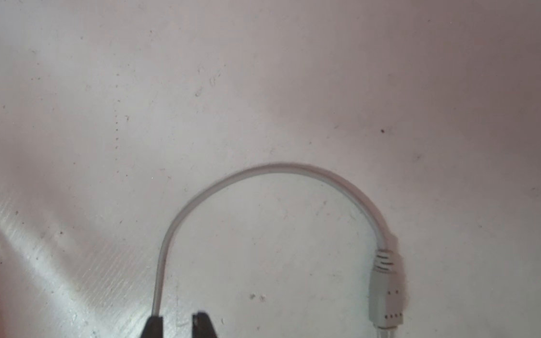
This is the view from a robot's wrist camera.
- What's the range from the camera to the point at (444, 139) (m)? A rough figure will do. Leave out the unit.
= 0.19
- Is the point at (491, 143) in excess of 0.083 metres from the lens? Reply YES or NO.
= YES
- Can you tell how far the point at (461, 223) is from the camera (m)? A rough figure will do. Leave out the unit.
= 0.19
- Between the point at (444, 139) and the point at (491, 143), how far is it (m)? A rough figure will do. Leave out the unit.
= 0.02
